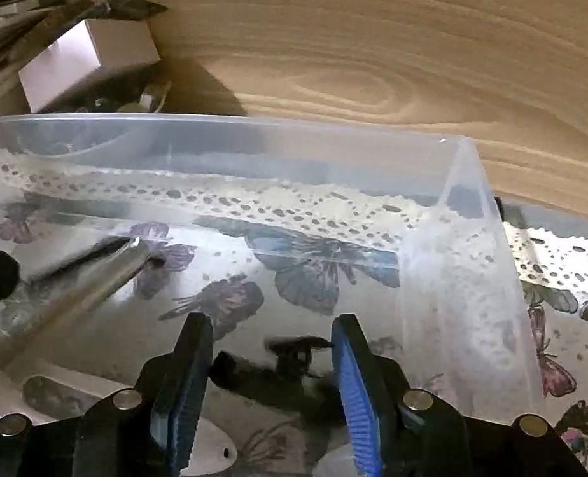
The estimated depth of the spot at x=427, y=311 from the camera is 7.1 inches.
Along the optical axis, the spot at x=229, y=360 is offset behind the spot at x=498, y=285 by 2.0 inches.
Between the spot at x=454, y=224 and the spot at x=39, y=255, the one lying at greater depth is the spot at x=39, y=255.
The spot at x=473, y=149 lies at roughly 6.0 inches from the camera.
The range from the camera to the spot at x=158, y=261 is 7.9 inches.
